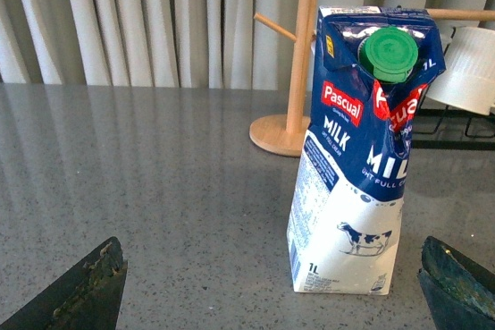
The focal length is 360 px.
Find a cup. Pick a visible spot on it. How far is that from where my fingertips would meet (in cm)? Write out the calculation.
Where the fingertips would meet: pixel (265, 242), depth: about 10.2 cm
Cup: pixel (481, 55), depth: about 43.8 cm
Ahead = object depth - fingertip depth = 43.8 - 10.2 = 33.6 cm
Right of the fingertips: about 29.8 cm
Down from the fingertips: about -16.1 cm
Distance = sqrt(ahead^2 + right^2 + down^2) = sqrt(33.6^2 + 29.8^2 + (-16.1)^2) = 47.7 cm
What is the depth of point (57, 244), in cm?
31.8
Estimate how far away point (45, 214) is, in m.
0.36
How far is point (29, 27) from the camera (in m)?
0.69
